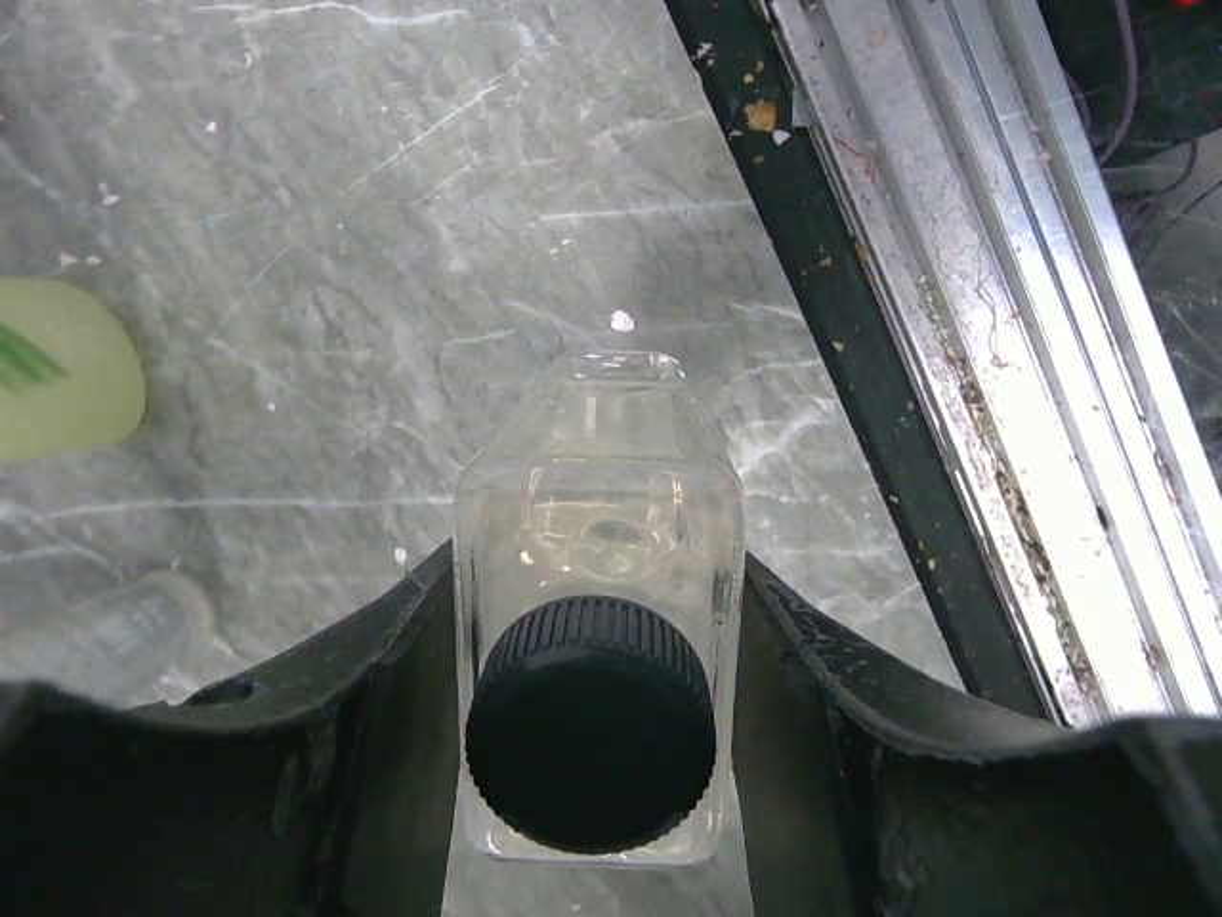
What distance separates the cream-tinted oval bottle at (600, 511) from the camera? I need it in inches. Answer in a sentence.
Looking through the camera, the cream-tinted oval bottle at (600, 511) is about 5.0 in away.
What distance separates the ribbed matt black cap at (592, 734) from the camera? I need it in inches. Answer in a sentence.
Looking through the camera, the ribbed matt black cap at (592, 734) is about 4.0 in away.
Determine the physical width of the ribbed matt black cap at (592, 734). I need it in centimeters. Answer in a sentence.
The estimated width of the ribbed matt black cap at (592, 734) is 3.4 cm.
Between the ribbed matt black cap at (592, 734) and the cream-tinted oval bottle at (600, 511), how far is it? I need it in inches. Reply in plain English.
Straight-line distance, the cream-tinted oval bottle at (600, 511) to the ribbed matt black cap at (592, 734): 1.5 in.
